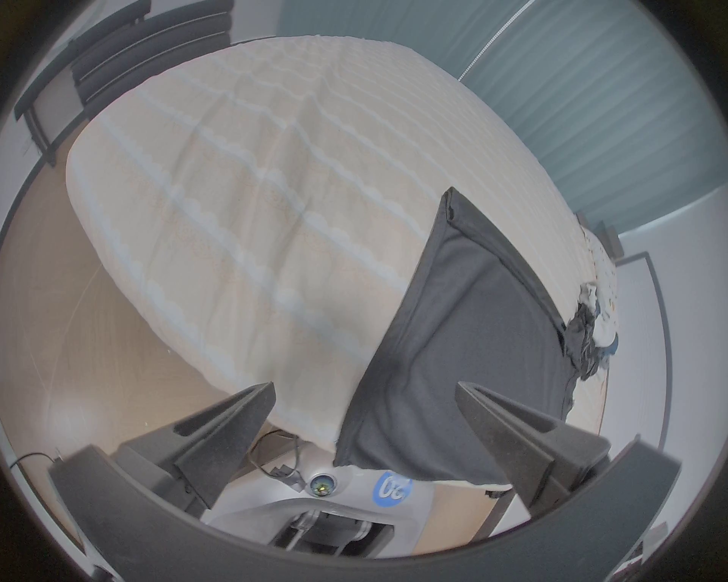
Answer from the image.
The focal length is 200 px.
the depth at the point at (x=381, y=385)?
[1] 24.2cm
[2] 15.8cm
2
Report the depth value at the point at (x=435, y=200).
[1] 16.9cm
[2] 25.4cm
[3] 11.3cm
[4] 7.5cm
2
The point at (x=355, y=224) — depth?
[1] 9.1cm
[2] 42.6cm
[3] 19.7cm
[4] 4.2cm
3
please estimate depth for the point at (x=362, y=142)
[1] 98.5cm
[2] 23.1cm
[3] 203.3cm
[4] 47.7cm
2
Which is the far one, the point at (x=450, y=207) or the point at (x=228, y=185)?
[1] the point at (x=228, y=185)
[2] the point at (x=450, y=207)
2
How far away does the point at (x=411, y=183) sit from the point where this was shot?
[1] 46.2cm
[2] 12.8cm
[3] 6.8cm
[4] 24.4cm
4
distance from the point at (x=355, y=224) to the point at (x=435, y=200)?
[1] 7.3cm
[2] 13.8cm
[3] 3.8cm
2
